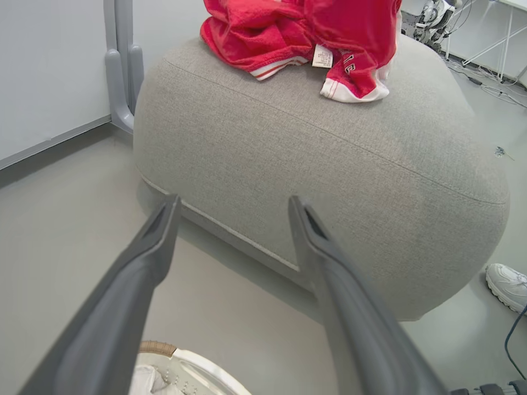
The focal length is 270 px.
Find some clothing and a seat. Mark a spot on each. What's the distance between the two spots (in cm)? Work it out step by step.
Clothing: pixel (303, 33), depth ≈ 34.0 cm
Seat: pixel (314, 148), depth ≈ 32.3 cm
Difference across the image ≈ 15.2 cm
Depth difference = 34.0 - 32.3 = 1.7 cm
Total distance = √(difference across the image² + depth difference²) = √(15.2² + 1.7²) = 15.3 cm
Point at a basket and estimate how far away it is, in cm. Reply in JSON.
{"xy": [158, 348], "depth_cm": 26.8}
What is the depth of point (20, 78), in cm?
46.1
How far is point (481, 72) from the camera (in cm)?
287.4
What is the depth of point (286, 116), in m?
0.334
